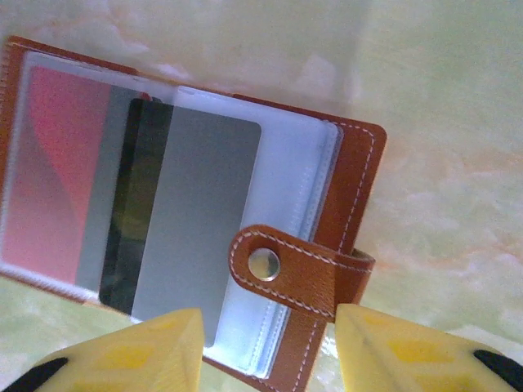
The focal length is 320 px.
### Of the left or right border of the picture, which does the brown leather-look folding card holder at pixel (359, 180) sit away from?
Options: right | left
left

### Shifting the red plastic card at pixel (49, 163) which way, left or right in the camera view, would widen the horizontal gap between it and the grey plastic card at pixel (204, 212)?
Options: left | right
left

